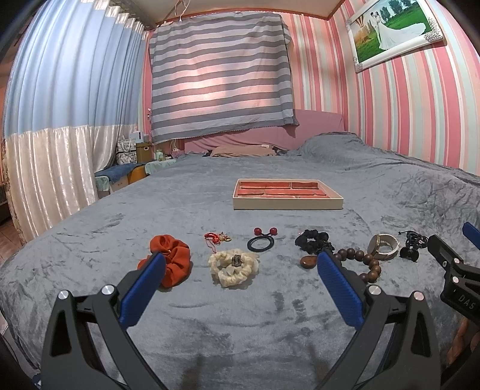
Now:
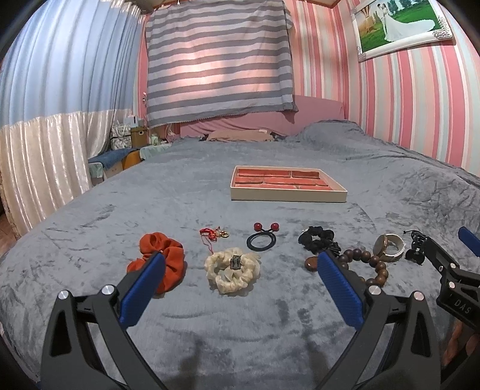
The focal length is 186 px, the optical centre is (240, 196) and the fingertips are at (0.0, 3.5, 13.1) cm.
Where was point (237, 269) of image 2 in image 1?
[238, 266]
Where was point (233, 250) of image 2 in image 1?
[235, 251]
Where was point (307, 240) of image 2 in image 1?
[303, 242]
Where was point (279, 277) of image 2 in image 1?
[276, 273]
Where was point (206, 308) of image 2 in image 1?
[209, 299]
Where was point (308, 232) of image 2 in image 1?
[304, 235]
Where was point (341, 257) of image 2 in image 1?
[335, 256]
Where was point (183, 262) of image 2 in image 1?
[189, 262]
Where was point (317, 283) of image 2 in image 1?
[312, 279]
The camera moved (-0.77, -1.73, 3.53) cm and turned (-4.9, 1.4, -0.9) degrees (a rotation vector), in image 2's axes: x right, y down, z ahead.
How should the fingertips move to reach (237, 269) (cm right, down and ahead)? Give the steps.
In image 1: (238, 266)
Lens distortion: small
Without the rotation = (238, 266) rotated by (4.9, -1.4, 0.9) degrees = (233, 248)
Shift in y = 248 - 269 = -21 px
Pixels from centre = 248 - 196 = 52 px
Depth = (focal length * move down - pixels from centre * move ahead) / shift = (186 * (-1.73) - 52 * 3.53) / (-21) = (-321.78 - 183.56) / (-21) = -505.34 / (-21) = 24.1 cm
Right of the camera ≈ -0.4 cm
Down from the camera ≈ 10.0 cm
From the fingertips = (right, down, depth) - fingertips = (-0.4, 10.0, 24.1) - (0.0, 3.5, 13.1) = (-0.4, 6.5, 11.0) cm
Is that point where the fingertips would close? no
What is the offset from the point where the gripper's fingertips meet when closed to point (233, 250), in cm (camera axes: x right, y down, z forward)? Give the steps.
In image 1: (235, 251)
Lens distortion: small
Without the rotation = (235, 251) rotated by (4.9, -1.4, 0.9) degrees = (230, 234)
Shift in y = 234 - 250 = -16 px
Pixels from centre = 234 - 196 = 38 px
Depth = (focal length * move down - pixels from centre * move ahead) / shift = (186 * (-1.73) - 38 * 3.53) / (-16) = (-321.78 - 134.14) / (-16) = -455.92 / (-16) = 28.5 cm
Right of the camera ≈ -1.1 cm
Down from the camera ≈ 8.5 cm
From the fingertips = (right, down, depth) - fingertips = (-1.1, 8.5, 28.5) - (0.0, 3.5, 13.1) = (-1.1, 5.0, 15.4) cm
Is that point where the fingertips would close? no
